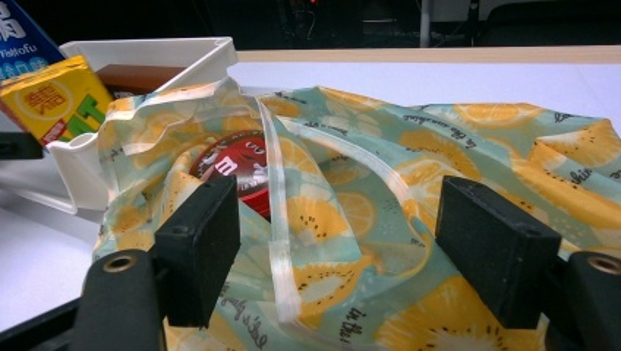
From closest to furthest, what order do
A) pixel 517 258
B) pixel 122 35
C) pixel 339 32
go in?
pixel 517 258 < pixel 122 35 < pixel 339 32

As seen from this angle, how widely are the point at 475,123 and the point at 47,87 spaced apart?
0.305m

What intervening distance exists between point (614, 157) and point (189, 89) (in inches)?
8.15

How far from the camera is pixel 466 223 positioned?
0.268ft

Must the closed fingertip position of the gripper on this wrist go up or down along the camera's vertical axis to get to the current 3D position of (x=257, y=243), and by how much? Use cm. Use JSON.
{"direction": "down", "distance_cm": 2.0}

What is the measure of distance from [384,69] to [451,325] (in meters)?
0.360

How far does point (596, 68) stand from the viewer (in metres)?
0.316

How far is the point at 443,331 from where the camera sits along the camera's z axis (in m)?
0.079

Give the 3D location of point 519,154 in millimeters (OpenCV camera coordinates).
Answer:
(93, -9, 141)

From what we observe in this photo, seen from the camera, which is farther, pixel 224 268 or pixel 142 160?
pixel 142 160

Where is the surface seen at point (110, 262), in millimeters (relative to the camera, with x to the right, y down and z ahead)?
(-40, 17, 63)

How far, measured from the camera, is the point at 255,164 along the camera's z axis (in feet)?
0.557

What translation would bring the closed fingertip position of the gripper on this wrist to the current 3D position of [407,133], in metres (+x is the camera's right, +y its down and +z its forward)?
(0.036, -0.026, 0.035)

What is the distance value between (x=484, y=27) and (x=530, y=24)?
117 millimetres

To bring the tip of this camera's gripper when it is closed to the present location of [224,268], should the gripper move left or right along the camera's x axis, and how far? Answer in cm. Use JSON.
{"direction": "left", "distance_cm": 3.2}

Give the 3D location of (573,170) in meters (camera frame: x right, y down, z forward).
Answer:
(0.105, -0.002, 0.126)

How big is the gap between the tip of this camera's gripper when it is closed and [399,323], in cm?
4.7

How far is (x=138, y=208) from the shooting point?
8.15 inches

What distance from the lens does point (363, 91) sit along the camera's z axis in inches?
14.22

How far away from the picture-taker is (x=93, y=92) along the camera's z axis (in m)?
0.266

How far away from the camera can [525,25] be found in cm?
89.2

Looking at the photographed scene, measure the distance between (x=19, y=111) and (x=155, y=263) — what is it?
267mm

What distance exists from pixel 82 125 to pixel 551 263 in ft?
1.059

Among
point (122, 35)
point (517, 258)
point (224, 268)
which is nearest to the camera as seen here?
point (517, 258)

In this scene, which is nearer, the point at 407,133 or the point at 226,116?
the point at 407,133

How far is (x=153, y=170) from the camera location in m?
0.203

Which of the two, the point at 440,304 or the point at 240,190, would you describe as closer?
the point at 440,304
